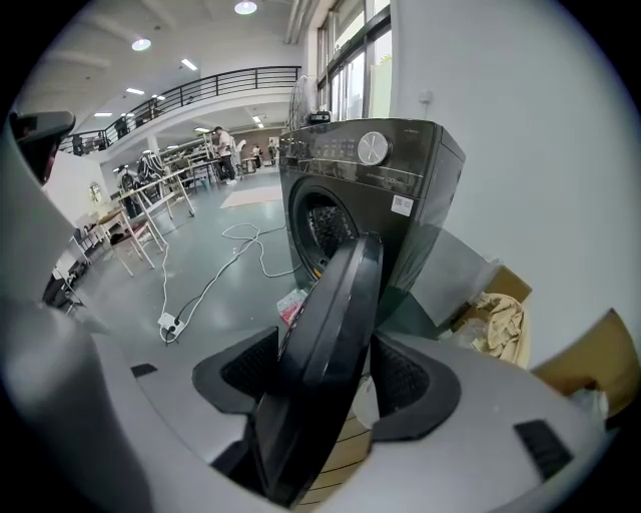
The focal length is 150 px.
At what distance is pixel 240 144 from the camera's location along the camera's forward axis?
340.0cm

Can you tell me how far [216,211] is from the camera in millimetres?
2126

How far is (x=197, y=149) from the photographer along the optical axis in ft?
12.410

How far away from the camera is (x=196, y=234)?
61.63 inches

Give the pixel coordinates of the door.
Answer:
(335, 300)

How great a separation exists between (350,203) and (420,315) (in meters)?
0.813

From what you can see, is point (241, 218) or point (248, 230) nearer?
point (248, 230)

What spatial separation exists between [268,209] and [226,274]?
1275 mm

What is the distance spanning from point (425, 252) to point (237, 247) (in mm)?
1467

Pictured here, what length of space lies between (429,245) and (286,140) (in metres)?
0.684

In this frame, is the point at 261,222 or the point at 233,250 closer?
the point at 233,250

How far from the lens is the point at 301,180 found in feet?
1.621

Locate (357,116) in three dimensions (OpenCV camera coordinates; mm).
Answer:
(543, -2161, 1849)

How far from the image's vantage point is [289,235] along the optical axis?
31.15 inches

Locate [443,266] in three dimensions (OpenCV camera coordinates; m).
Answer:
(0.605, 0.054, 0.641)

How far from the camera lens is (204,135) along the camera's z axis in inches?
140.46

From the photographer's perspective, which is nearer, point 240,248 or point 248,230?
point 240,248

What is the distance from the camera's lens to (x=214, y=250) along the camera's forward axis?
1.308m
